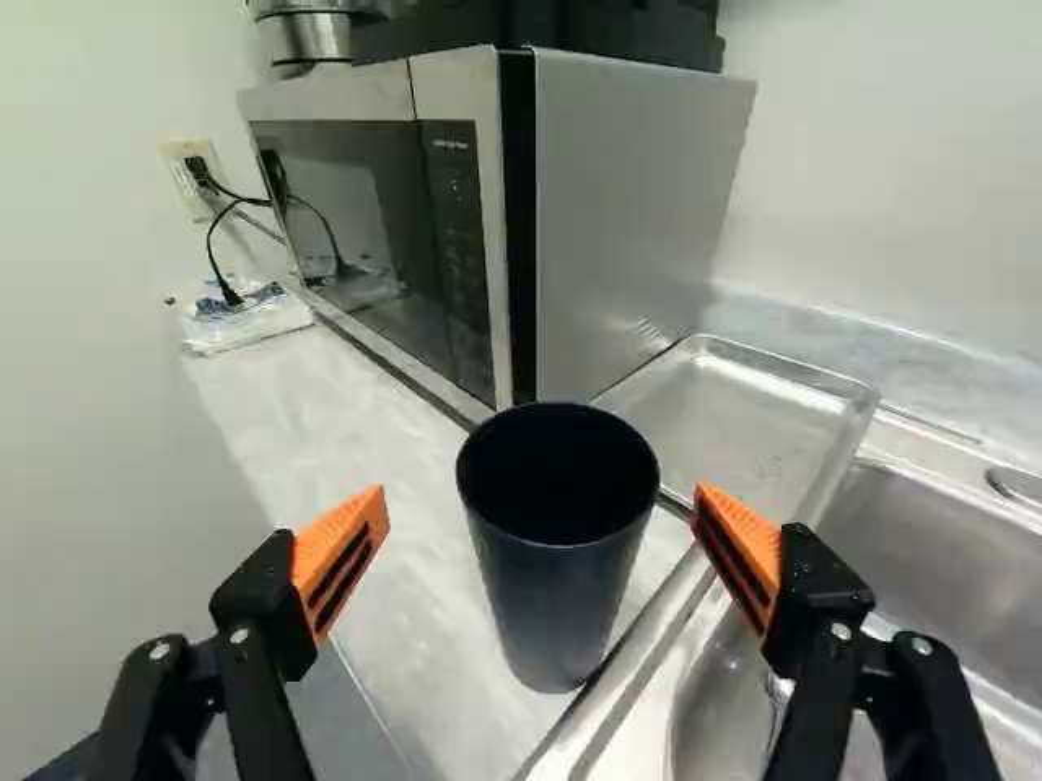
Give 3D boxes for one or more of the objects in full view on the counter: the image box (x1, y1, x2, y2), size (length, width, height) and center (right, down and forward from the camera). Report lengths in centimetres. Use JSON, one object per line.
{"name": "black cup", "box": [456, 404, 659, 692], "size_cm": [8.6, 8.6, 16.8], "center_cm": [1.8, 10.0, 21.8]}

